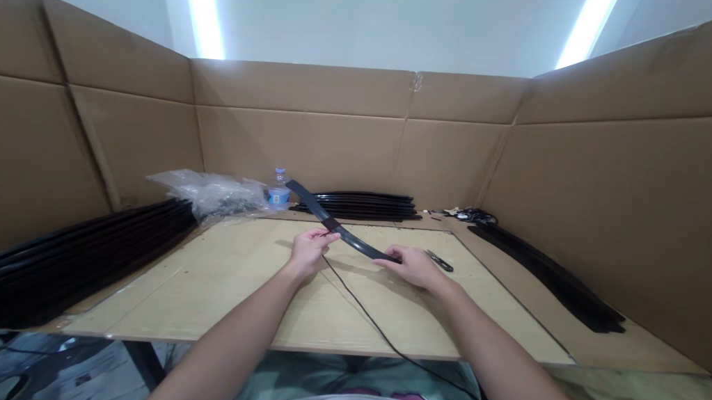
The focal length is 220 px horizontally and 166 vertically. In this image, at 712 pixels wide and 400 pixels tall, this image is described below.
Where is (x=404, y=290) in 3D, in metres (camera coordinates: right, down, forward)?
(0.092, 0.233, 0.457)

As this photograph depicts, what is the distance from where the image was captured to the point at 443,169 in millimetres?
828

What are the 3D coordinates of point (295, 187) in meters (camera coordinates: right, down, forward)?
(-0.136, -0.039, 0.480)

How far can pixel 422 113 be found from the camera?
2.341ft

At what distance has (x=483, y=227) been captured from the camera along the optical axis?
30.85 inches

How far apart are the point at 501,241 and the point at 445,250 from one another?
0.656ft

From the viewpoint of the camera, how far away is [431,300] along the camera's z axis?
1.443ft

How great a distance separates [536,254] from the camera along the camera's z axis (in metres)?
0.626

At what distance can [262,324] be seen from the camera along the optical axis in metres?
0.313

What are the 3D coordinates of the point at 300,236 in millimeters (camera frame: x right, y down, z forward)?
(-116, 100, 460)

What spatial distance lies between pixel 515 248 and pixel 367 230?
408 millimetres

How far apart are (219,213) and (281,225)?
0.659 feet

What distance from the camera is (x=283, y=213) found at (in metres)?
0.739

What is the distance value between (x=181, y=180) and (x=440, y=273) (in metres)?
0.757

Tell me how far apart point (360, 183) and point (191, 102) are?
0.680 metres

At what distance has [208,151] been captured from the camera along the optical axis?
0.761 metres

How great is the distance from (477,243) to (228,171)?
89.7 centimetres

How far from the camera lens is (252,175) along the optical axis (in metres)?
0.808
